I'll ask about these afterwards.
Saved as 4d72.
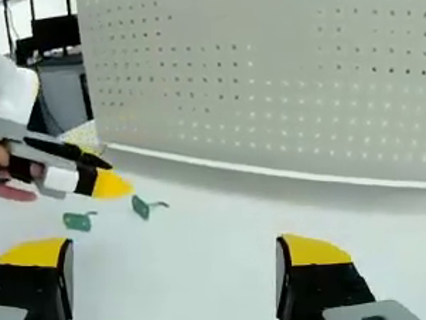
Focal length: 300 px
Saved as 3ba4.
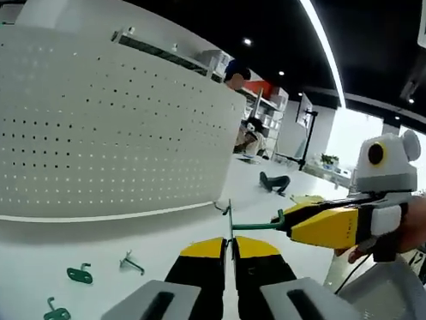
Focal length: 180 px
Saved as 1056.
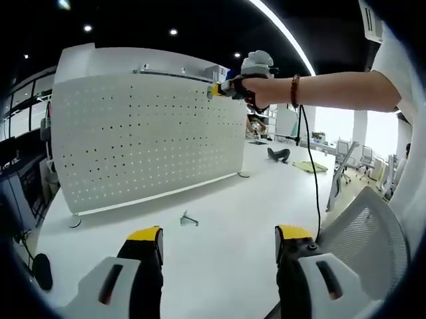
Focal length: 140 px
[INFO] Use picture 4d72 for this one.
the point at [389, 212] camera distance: 0.363 m
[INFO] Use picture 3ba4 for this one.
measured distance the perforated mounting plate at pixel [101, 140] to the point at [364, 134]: 5.975 m
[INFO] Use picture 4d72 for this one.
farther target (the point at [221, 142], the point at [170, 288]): the point at [221, 142]
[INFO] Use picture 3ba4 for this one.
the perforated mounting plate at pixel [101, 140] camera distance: 0.305 m
